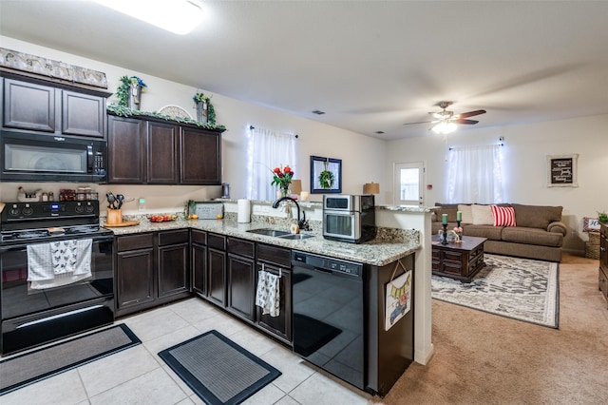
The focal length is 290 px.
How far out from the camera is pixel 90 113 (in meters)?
2.81

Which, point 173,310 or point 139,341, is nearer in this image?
point 139,341

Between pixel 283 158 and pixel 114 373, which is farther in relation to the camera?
pixel 283 158

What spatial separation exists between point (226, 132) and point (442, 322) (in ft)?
12.4

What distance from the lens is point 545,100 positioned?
4.49 metres

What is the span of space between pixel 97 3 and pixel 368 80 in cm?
289

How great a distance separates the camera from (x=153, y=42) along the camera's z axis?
2.81 m

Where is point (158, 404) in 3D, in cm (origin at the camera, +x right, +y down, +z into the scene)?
(-92, 127, 179)

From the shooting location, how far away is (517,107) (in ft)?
16.1

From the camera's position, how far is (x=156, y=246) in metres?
3.08

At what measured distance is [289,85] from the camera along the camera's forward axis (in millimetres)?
3975

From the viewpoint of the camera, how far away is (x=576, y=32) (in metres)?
2.58

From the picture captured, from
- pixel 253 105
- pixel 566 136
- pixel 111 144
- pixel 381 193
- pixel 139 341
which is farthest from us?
pixel 381 193

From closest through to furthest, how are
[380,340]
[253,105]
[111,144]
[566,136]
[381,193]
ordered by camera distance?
[380,340]
[111,144]
[253,105]
[566,136]
[381,193]

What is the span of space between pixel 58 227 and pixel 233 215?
180cm

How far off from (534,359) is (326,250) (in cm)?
190

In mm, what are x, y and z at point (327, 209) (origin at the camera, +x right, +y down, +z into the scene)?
(198, 60, 2426)

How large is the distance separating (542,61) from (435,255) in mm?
2637

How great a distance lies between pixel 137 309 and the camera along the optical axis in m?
3.00

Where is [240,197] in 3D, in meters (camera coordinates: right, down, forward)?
(-1.03, -0.08, 4.64)

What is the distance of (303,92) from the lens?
4.27 meters

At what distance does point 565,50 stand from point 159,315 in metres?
4.99

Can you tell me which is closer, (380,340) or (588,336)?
(380,340)
